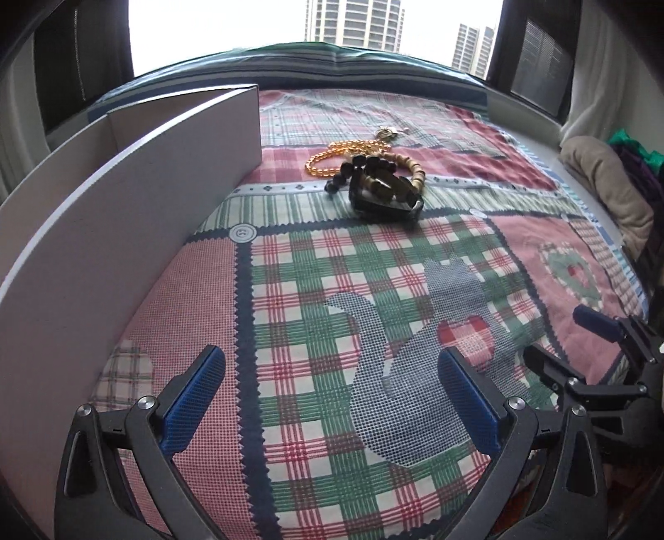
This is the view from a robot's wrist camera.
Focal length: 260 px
From the camera's point of view, is the black watch at 384,193 or the white cardboard box at 125,200 farther away?
black watch
How far does the camera sit from pixel 267,193 in meters?
0.244
Could you estimate how much farther pixel 388,132 is from the camera than pixel 509,259 in meters?
0.144
